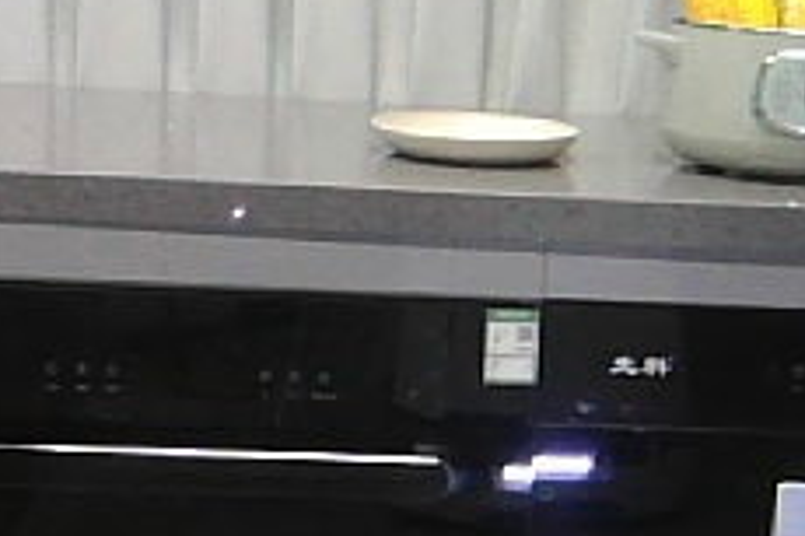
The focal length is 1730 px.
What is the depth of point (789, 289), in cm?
144.4
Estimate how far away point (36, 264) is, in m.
1.404
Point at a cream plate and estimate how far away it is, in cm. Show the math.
Location: (442, 134)
Edges: (379, 136), (575, 136)
Size in the image = 575 - 379 = 196 px
True size ≈ 18.7 cm
Depth = focal length · true size / size in the image = 1730 · 18.7 / 196 = 165.1 cm
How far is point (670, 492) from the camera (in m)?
1.477
